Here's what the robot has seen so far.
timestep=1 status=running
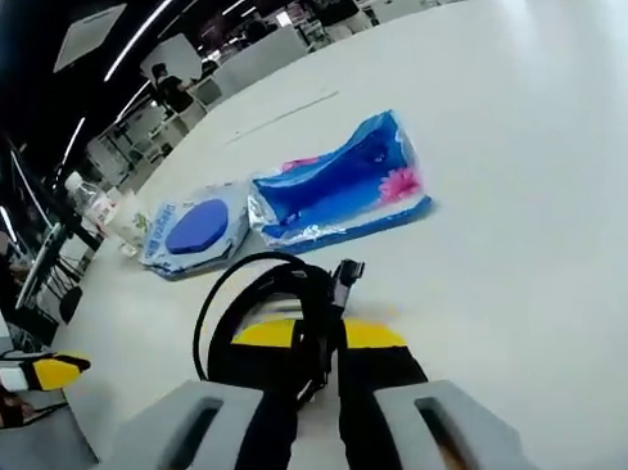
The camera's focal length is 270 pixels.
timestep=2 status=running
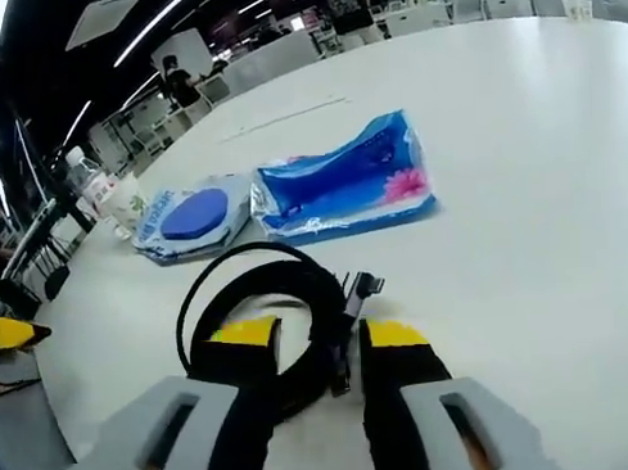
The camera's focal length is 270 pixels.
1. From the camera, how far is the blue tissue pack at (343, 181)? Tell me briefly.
Looks like 8.2 inches.
